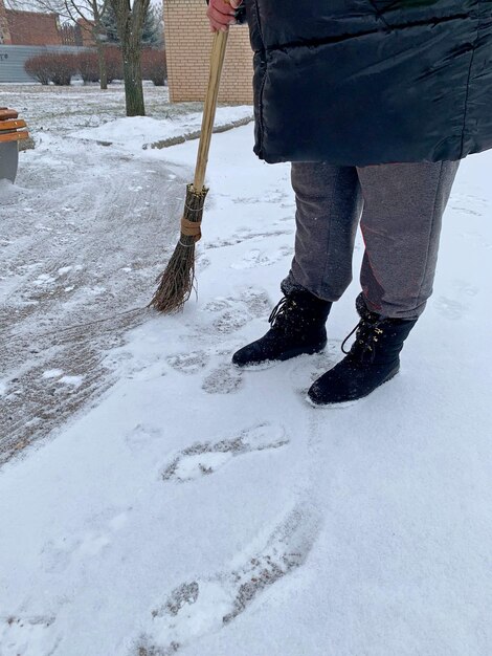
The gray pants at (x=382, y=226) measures 1.2 ft across.
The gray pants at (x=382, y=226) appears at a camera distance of 5.3 ft.
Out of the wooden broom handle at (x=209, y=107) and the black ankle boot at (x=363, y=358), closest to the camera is the black ankle boot.
